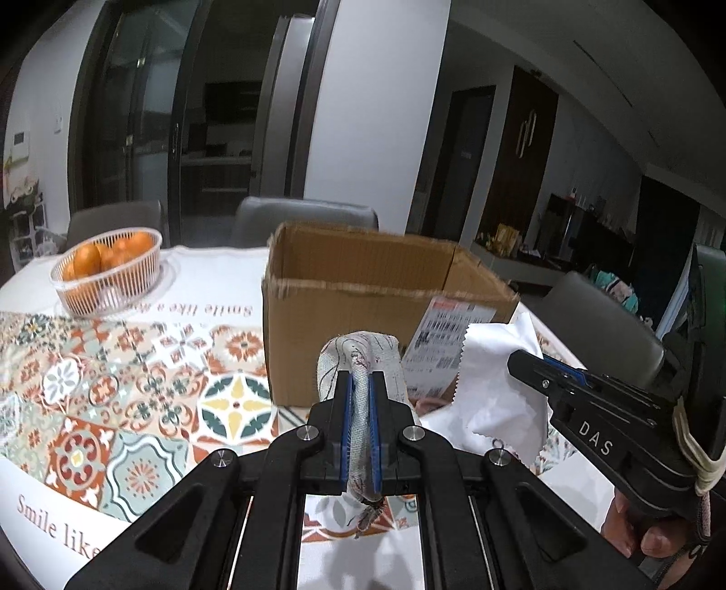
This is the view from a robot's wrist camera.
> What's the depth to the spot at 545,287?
Approx. 249.4 cm
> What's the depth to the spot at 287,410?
Approx. 27.0 cm
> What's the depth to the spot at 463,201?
Approx. 272.4 cm
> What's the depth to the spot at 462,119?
Approx. 259.5 cm
